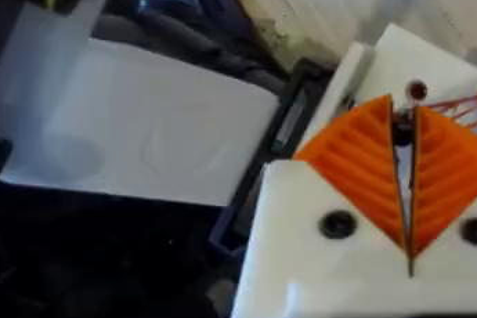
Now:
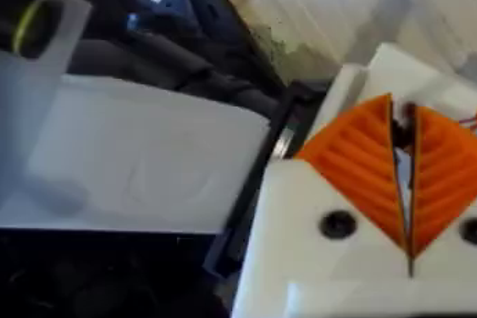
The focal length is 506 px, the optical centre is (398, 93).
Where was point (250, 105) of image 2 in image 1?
[260, 83]
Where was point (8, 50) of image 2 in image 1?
[42, 5]
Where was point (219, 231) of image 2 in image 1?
[226, 204]
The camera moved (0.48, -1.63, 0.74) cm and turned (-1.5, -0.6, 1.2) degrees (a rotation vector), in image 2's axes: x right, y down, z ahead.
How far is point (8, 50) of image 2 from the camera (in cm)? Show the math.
Same point in image 1: (42, 5)
Lens distortion: small
With the camera's turn undone = (42, 5) rotated by (1.5, 0.6, -1.2) degrees = (46, -1)
Shift in y = -1 - 50 = -51 px
Pixels from centre = -1 - 93 = -94 px
Depth = (focal length * move down - pixels from centre * move ahead) / shift = (506 * (-1.63) - (-94) * 0.74) / (-51) = (-824.78 - (-69.56)) / (-51) = -755.22 / (-51) = 14.8 cm
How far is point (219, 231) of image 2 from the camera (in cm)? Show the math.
Same point in image 1: (226, 204)
Lens distortion: small
With the camera's turn undone = (226, 204) rotated by (1.5, 0.6, -1.2) degrees = (235, 193)
Shift in y = 193 - 231 = -38 px
Pixels from centre = 193 - 93 = 100 px
Depth = (focal length * move down - pixels from centre * move ahead) / shift = (506 * (-1.63) - 100 * 0.74) / (-38) = (-824.78 - 74) / (-38) = -898.78 / (-38) = 23.7 cm
